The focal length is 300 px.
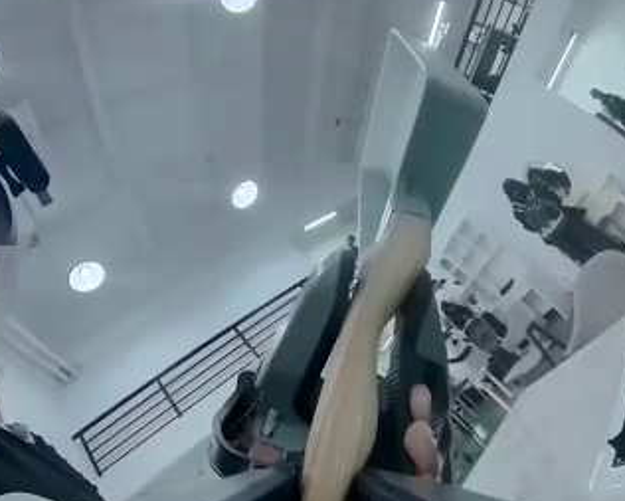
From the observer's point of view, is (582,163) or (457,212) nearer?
(582,163)

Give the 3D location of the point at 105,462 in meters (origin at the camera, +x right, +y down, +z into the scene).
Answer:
(-2.977, 2.768, 3.011)

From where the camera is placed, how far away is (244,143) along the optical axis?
18.130ft

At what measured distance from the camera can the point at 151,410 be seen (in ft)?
11.959

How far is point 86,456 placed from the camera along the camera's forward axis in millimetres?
2986

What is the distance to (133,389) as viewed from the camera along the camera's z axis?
3852mm

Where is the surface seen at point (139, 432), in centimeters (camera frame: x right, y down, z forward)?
(-253.2, 245.8, 339.5)

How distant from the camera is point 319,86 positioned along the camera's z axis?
19.746ft

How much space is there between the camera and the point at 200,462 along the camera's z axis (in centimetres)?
375.8

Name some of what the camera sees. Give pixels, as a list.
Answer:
- handle (343, 389)

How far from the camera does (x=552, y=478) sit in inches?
12.52

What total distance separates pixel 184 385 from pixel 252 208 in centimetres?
363.8

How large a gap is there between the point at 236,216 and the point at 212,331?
93.81 inches

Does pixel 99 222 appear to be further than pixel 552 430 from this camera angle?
Yes

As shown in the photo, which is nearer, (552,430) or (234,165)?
(552,430)

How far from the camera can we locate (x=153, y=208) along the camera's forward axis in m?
4.822

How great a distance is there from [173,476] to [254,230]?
4832 millimetres

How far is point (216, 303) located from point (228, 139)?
2924 millimetres
